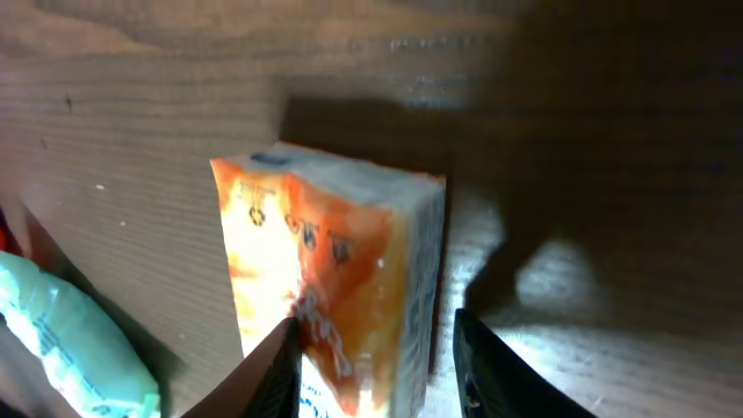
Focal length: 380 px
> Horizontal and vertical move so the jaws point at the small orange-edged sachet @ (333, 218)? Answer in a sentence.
Pointing the fingers straight at the small orange-edged sachet calls for a shift of 6 mm left and 39 mm up.
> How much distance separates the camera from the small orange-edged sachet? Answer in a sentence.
From the viewpoint of this photo, the small orange-edged sachet is 73 mm away.
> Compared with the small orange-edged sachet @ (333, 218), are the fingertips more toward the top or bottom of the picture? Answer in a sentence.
The fingertips are closer to the bottom edge than the small orange-edged sachet @ (333, 218).
